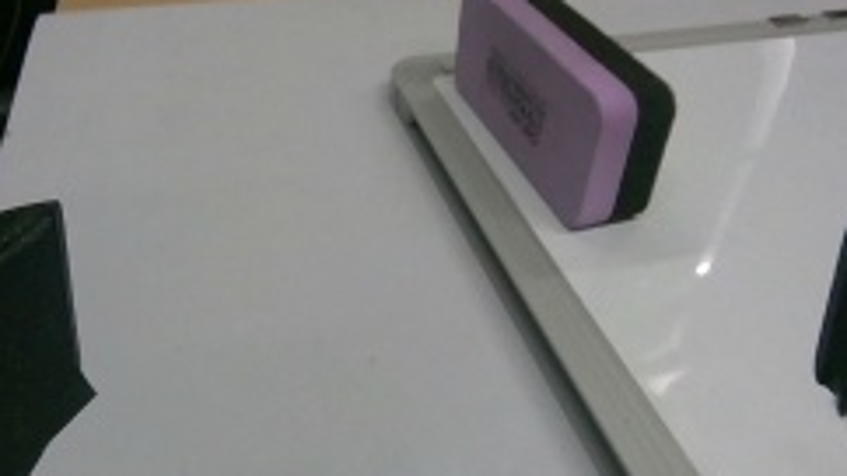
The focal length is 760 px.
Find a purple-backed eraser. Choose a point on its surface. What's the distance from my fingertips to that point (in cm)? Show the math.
Where the fingertips would meet: pixel (439, 254), depth ≈ 11.4 cm
Purple-backed eraser: pixel (561, 99), depth ≈ 25.0 cm
Ahead = object depth - fingertip depth = 25.0 - 11.4 = 13.6 cm
Right of the fingertips ≈ 5.2 cm
Down from the fingertips ≈ -4.2 cm
Total distance = sqrt(ahead^2 + right^2 + down^2) = sqrt(13.6^2 + 5.2^2 + (-4.2)^2) = 15.2 cm
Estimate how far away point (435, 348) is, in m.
0.230
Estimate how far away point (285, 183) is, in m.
0.296
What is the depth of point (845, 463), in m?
0.190
